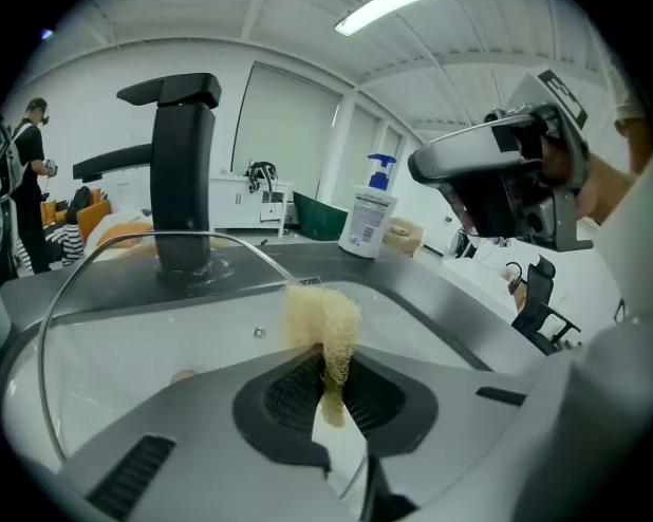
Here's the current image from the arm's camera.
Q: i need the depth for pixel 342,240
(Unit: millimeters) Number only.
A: 288
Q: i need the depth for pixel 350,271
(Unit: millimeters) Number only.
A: 226
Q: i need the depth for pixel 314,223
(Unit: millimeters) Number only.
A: 2418
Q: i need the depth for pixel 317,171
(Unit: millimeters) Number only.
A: 2696
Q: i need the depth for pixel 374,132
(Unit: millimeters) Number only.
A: 2768
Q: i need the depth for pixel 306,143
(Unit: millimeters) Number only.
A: 2333
